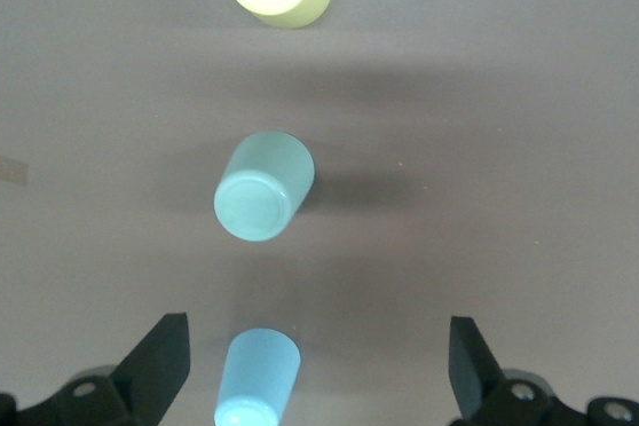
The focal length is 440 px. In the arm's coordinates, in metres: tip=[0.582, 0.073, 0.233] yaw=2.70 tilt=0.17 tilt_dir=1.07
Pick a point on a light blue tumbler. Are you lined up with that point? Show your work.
Light blue tumbler: pixel (262, 361)
Going straight down, the gripper lands at: (340, 155)
Error right in the image: about -0.077 m
Error up in the image: about -0.195 m
Image right, in the arm's axes = (cos(yaw), sin(yaw)) = (cos(2.70), sin(2.70)) = (-0.904, 0.427)
Image up, in the arm's axes = (-sin(yaw), cos(yaw)) = (-0.427, -0.904)
Move = error right * image right + error up * image up = -0.077 * (-0.904, 0.427) + (-0.195) * (-0.427, -0.904) = (0.153, 0.143) m
Goal = tip + move = (0.582, 0.073) + (0.153, 0.143) = (0.735, 0.216) m
Length of the move = sqrt(0.153^2 + 0.143^2) = 0.209 m
Lined up (within 0.02 m)? 0.209 >= 0.02, so no
